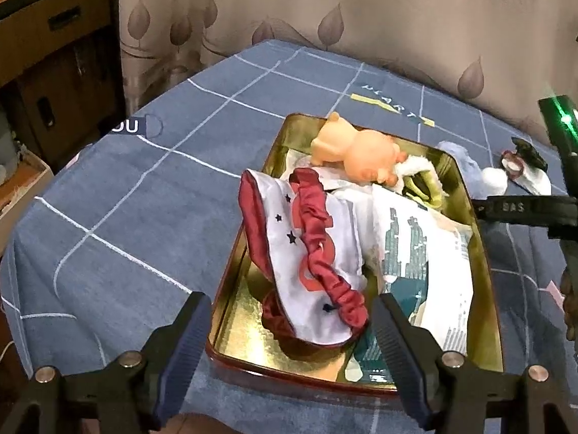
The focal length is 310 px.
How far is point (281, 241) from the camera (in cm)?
17.2
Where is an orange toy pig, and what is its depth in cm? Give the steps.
Position in the image: (368, 153)
Endpoints: (317, 136), (393, 166)
Apparent span = sqrt((393 - 317)**2 + (166 - 136)**2) = 82 px
Physical span ~ 7.0 cm
Distance = focal length * physical span / apparent span = 310 * 7.0 / 82 = 26.5 cm
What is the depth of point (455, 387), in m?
0.06
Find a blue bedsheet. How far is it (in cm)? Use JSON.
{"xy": [137, 227], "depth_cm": 23.3}
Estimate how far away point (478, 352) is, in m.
0.16
